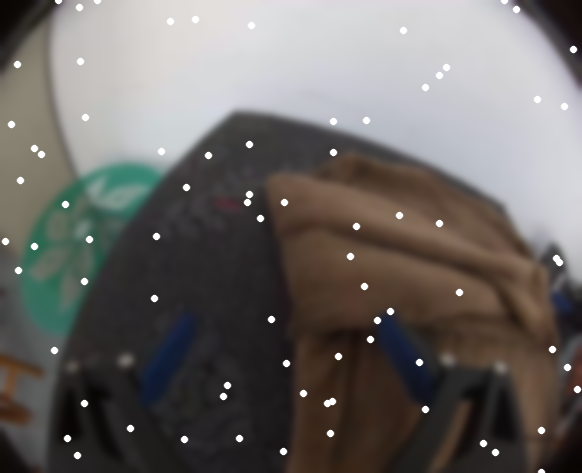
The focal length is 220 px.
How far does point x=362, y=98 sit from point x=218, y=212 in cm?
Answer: 36
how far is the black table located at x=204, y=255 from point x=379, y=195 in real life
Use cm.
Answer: 20
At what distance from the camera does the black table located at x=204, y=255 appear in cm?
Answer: 18
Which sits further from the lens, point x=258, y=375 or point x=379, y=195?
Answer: point x=379, y=195
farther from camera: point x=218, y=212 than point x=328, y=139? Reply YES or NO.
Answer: NO.
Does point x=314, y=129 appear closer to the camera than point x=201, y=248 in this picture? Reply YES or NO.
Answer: NO.
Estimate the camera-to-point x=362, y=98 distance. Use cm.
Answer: 35
